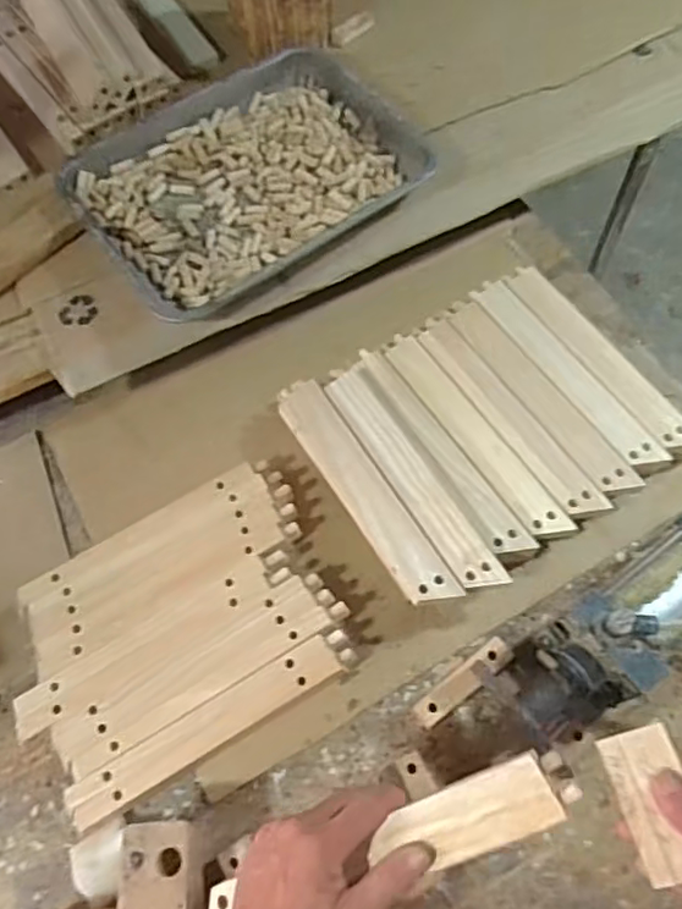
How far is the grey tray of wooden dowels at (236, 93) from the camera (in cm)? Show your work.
Endpoints: (110, 257), (382, 98)
Physical size: about 39.0 cm
Size in the image = sqrt((382 - 110)^2 + (257 - 98)^2) = 315 px
Focal length: about 700 px
Distance = focal length * physical size / size in the image = 700 * 39.0 / 315 = 86.7 cm
